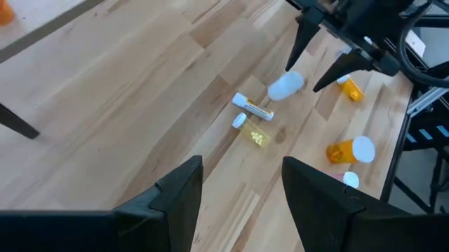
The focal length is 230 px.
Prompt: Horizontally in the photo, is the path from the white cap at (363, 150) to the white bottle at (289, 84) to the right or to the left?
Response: left

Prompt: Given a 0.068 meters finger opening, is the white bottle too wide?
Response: no

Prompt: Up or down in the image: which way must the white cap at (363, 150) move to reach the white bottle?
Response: up

